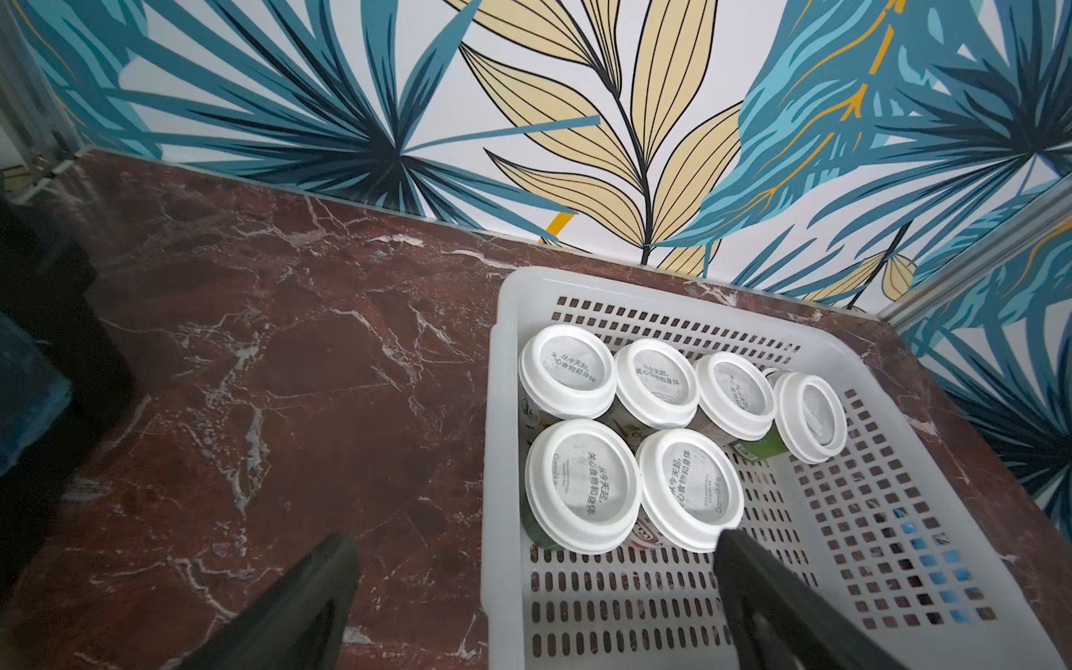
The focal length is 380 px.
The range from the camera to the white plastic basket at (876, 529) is 30.3 centimeters.
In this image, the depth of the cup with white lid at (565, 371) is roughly 27.4 centimeters.
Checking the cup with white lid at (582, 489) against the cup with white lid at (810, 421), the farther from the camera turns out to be the cup with white lid at (810, 421).
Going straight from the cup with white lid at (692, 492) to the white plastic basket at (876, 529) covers 18.8 centimeters.
